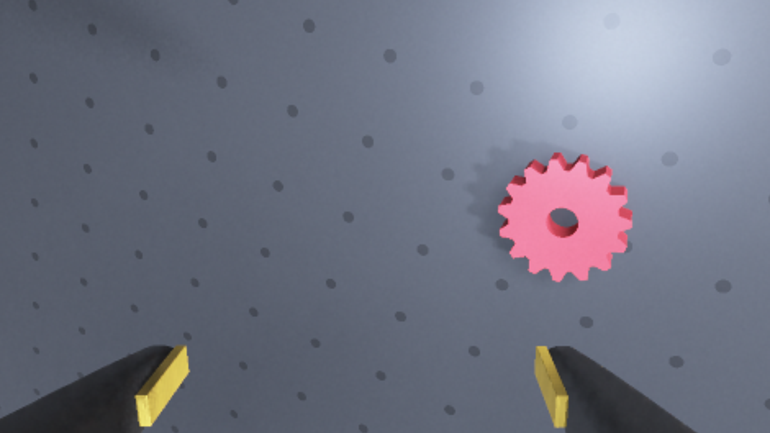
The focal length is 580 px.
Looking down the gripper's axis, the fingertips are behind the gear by 96mm.
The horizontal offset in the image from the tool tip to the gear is 63mm right.
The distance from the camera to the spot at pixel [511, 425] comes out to 250mm.
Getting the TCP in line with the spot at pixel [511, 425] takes 52mm right and 100mm down.
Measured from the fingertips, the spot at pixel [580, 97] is 128mm away.
